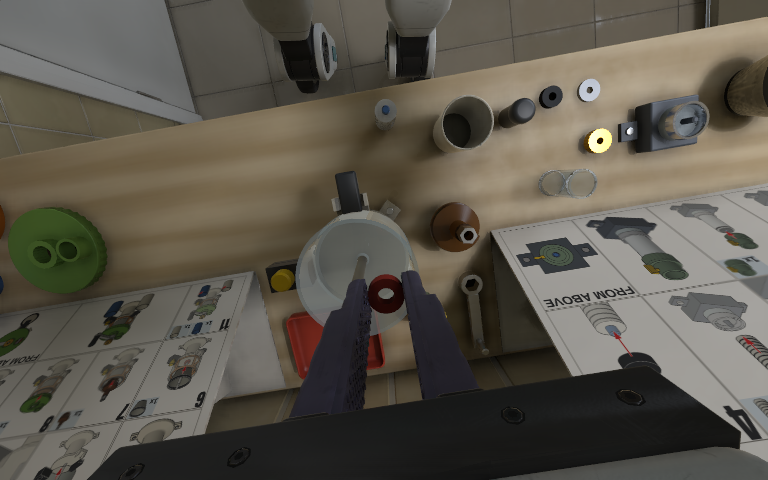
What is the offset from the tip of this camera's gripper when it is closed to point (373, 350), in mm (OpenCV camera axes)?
(-17, 133, 259)

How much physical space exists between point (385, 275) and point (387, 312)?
0.024 meters

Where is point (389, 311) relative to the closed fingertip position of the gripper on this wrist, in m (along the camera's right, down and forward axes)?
(0.002, 0.012, -0.007)

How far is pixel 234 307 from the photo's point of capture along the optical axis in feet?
1.278

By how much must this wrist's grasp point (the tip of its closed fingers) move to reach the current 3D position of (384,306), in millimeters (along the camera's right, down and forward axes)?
(-1, 8, -7)

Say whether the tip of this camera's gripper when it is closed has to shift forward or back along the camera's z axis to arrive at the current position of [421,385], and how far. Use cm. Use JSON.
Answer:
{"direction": "back", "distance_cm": 10.8}

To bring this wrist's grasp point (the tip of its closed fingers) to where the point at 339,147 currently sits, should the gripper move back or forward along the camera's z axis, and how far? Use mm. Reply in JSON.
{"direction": "forward", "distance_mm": 203}

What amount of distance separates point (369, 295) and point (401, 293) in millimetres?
21

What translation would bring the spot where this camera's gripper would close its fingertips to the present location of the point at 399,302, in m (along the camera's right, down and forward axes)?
(0.009, 0.006, -0.008)

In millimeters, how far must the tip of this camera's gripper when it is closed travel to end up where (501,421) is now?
145

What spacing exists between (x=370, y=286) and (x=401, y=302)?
0.075 feet

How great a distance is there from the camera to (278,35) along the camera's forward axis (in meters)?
0.622

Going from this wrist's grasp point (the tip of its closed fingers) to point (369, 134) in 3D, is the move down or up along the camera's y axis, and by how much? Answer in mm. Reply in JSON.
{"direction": "up", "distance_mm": 175}

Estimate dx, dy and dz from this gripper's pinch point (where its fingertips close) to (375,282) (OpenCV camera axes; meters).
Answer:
(-0.007, -0.008, -0.011)

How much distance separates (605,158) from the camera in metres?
0.414

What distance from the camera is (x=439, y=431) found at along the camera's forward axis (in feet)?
0.205

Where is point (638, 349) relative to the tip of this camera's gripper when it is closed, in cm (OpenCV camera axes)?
(23.3, 6.6, 7.5)

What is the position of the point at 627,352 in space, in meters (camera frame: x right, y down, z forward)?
(0.223, 0.103, 0.280)

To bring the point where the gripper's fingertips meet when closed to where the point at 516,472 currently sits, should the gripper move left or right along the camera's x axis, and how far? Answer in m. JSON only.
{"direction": "right", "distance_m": 0.022}

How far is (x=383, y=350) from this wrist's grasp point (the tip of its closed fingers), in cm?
27.6
